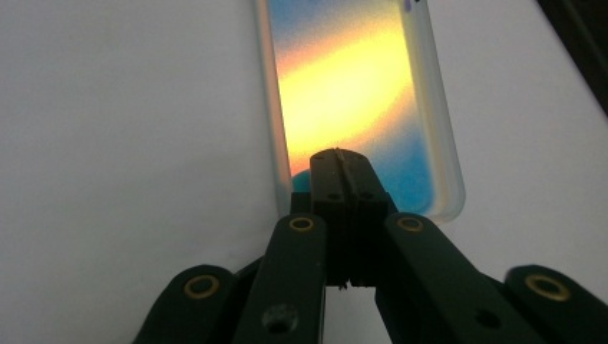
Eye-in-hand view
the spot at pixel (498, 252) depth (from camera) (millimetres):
136
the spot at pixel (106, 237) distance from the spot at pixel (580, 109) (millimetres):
232
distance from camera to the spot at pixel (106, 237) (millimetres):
91
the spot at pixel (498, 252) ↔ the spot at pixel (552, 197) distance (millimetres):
47
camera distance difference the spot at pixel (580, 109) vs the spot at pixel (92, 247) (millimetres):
82
